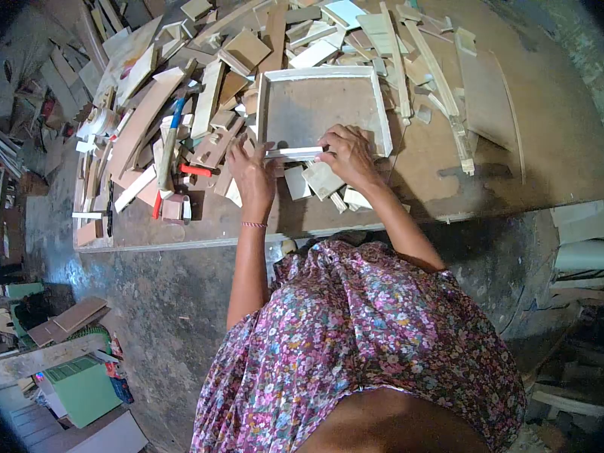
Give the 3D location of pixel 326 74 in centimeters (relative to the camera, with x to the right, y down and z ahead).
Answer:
(5.0, -32.0, 40.8)

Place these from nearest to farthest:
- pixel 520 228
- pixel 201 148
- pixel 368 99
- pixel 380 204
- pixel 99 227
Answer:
pixel 380 204 → pixel 368 99 → pixel 201 148 → pixel 99 227 → pixel 520 228

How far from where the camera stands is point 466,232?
1.249 metres

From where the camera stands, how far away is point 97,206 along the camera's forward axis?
0.617m

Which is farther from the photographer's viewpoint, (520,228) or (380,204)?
(520,228)

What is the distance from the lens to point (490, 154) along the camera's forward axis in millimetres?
418

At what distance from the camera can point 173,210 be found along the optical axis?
47.7 centimetres

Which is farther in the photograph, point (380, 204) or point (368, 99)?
point (368, 99)

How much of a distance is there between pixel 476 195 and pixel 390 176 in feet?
0.745

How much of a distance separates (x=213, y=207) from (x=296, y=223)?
189 mm

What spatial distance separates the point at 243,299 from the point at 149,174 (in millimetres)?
415

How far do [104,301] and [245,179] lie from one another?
2.797 m

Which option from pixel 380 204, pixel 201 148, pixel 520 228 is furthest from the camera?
pixel 520 228

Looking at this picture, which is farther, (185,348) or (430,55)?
(185,348)

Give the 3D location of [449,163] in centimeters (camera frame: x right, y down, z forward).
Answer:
(33.4, -14.1, 43.2)

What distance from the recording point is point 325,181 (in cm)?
41.7

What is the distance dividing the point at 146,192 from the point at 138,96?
0.385 metres

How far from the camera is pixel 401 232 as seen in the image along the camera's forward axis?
1.101ft

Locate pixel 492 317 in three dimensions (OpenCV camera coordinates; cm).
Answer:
(137.9, 66.4, 115.5)

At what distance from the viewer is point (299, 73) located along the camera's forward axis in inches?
16.02

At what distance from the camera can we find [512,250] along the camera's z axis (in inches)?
48.09

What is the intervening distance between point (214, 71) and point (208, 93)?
0.072 m

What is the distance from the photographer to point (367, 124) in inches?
15.65
